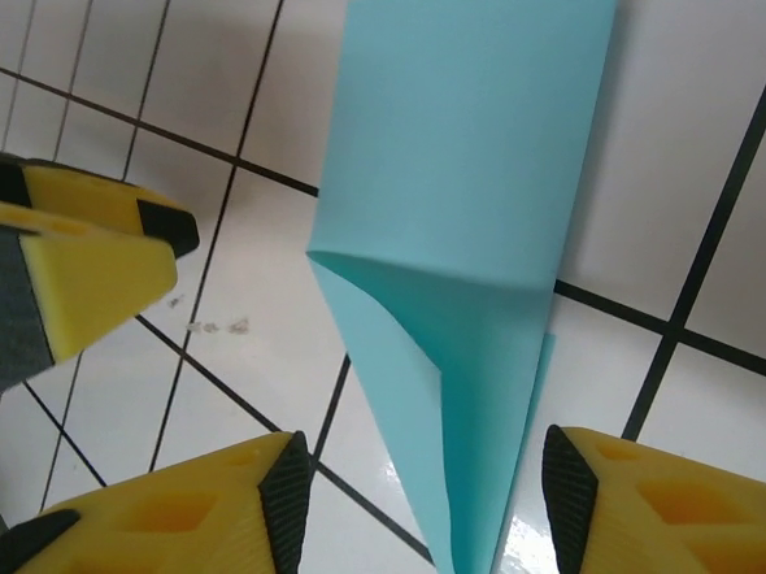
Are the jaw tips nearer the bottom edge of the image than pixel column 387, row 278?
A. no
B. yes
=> B
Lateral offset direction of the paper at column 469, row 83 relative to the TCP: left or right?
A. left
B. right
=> B
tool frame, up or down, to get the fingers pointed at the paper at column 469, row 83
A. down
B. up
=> B
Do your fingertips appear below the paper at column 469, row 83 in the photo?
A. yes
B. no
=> A
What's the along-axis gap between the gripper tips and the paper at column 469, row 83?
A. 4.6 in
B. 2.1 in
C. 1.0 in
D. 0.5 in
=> A
